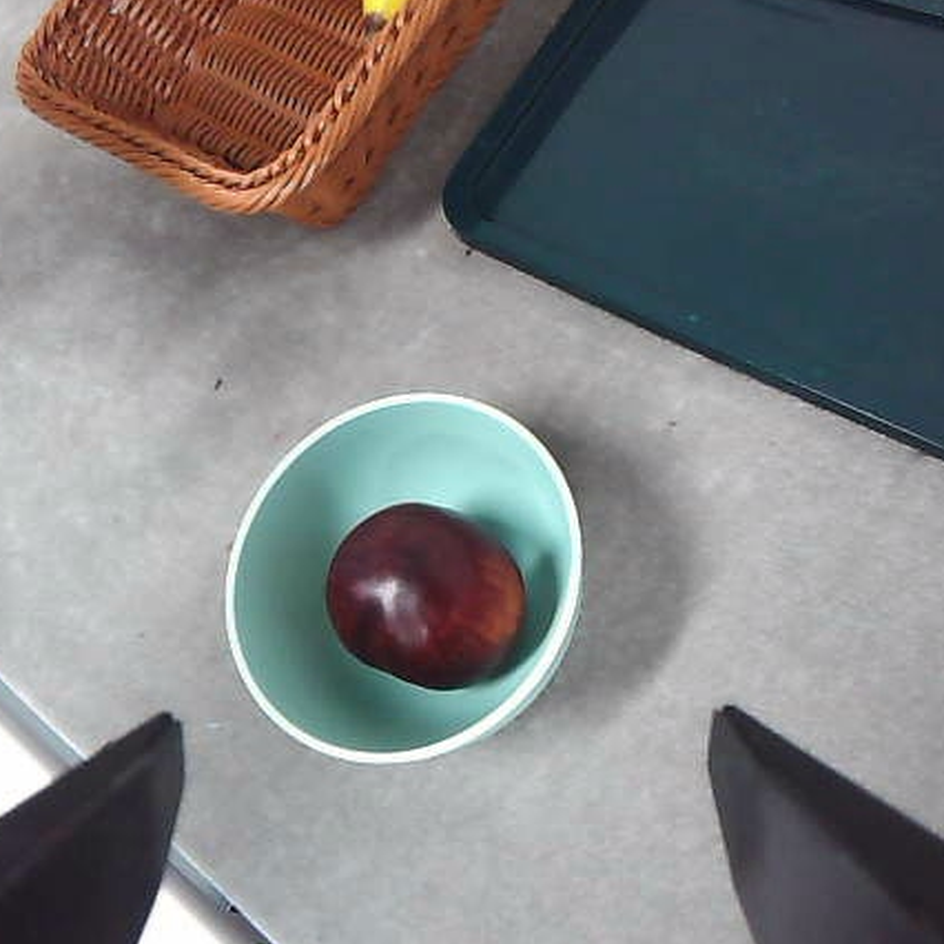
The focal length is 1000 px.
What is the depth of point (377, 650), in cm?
31.0
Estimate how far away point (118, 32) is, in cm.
48.4
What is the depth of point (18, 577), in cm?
43.5
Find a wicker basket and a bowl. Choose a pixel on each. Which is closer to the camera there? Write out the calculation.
Wicker basket: pixel (240, 87), depth ≈ 48.5 cm
Bowl: pixel (291, 555), depth ≈ 36.0 cm
Compare the depths: 36.0 < 48.5
Closer to the camera: bowl
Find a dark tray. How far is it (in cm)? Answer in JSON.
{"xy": [827, 196], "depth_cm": 36.3}
